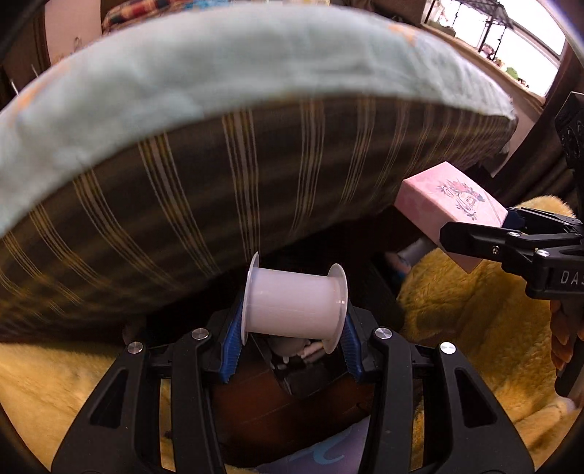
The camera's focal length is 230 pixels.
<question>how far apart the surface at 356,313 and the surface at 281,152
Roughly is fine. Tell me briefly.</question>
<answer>The surface at 281,152 lies at a distance from the surface at 356,313 of about 9 cm.</answer>
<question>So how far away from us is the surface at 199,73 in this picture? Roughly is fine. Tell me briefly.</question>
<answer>Seen from the camera, the surface at 199,73 lies at a depth of 7 cm.</answer>
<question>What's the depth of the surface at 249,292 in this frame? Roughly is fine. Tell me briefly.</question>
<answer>The surface at 249,292 lies at roughly 10 cm from the camera.</answer>
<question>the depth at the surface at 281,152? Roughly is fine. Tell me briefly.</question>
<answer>From where the picture was taken, the surface at 281,152 is about 12 cm away.</answer>
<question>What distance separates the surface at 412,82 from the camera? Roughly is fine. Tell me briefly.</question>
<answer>The depth of the surface at 412,82 is 12 cm.</answer>
